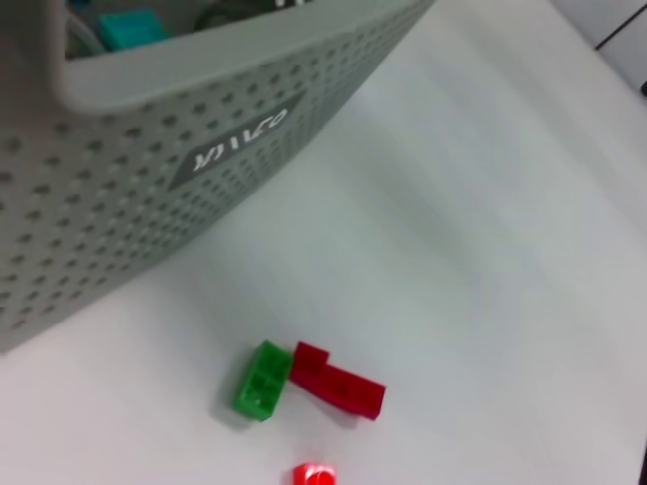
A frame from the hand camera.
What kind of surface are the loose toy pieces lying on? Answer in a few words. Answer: A smooth white surface
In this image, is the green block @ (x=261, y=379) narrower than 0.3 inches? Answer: No
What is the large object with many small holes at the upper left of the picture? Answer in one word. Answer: Basket
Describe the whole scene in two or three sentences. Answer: A grey plastic basket with rows of small holes and a dark label sits at the upper left, with some items inside it, including something teal. Below it, a green block and a dark red piece lie close together on a smooth white surface. A small bright red piece is partly cut off at the bottom edge.
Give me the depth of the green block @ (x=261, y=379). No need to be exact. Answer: 10 inches
